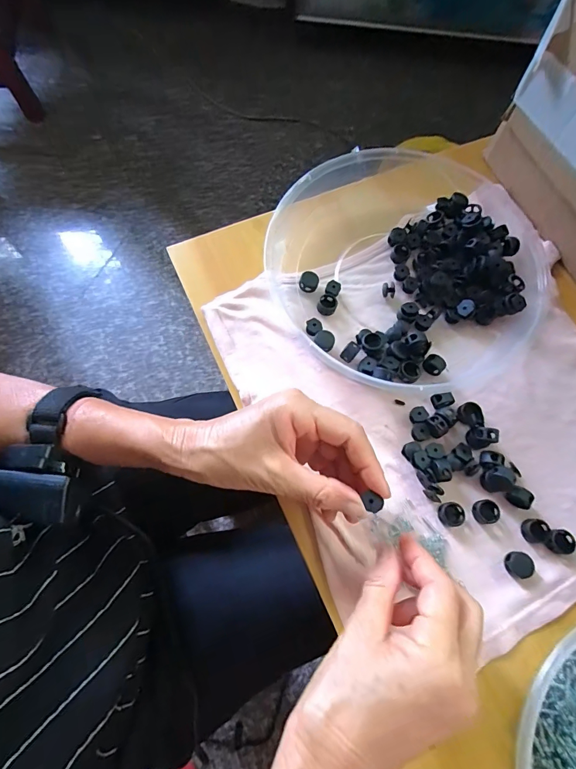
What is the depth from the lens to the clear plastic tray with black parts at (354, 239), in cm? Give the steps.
Edge pixels: (263, 268), (549, 268)
True size across the view ≈ 25.6 cm
Size in the image = 549 - 263 = 286 px
Focal length ≈ 390 px
Depth = focal length * true size / size in the image = 390 * 25.6 / 286 = 34.9 cm
